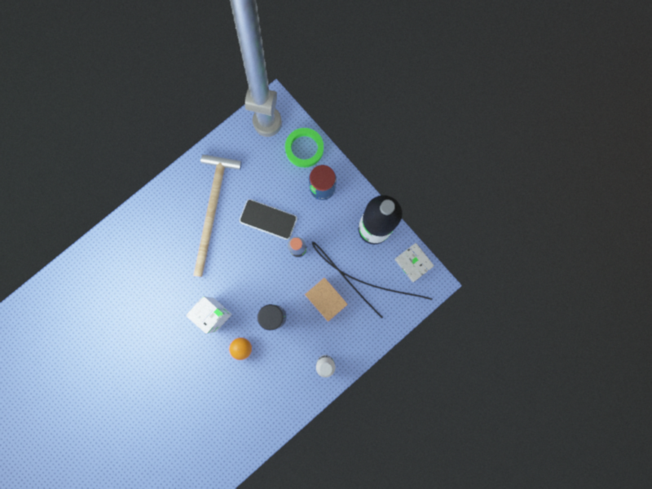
Q: Please compare point (207,119) and the bottle at (297,247) and say which is nearer to the camera.
A: the bottle at (297,247)
Q: Tell me how far into the scene the hammer at (212,205) sits, measured from the camera. (in metres)
A: around 1.43 m
Q: Please identify which of point (419,210) and point (429,298) is nearest the camera.
A: point (429,298)
Q: Tell me the distance from the viewpoint to point (274,116). (in metres)
A: around 1.43 m
Q: Where along the depth axis is point (363,240), counting from the camera, in metres?
A: around 1.45 m
Q: In three-dimensional space, how far apart are the bottle at (297,247) and point (419,210), in metres?
A: around 0.92 m
